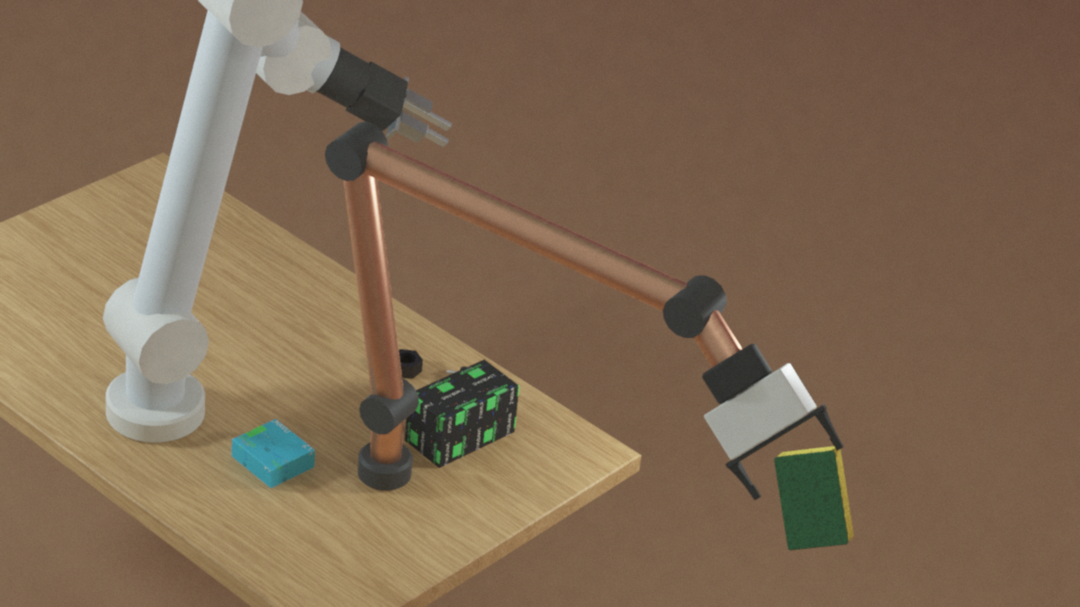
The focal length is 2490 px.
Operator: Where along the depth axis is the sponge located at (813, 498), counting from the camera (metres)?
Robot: Somewhere near 2.8 meters.
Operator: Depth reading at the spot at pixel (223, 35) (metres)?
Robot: That's 3.0 meters.
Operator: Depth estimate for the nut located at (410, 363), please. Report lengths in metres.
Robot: Roughly 3.4 meters from the viewpoint.
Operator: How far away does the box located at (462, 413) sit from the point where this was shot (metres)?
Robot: Roughly 3.2 meters from the viewpoint.
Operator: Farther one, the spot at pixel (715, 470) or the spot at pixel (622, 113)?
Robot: I think the spot at pixel (622, 113).
